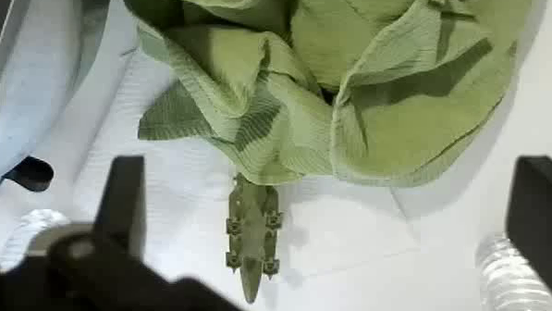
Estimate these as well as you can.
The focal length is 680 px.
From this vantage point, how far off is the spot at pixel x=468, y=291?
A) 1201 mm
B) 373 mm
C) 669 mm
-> C
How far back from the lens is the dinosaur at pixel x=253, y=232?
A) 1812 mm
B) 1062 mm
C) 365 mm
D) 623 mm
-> D
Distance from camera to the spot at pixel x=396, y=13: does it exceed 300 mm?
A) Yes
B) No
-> A
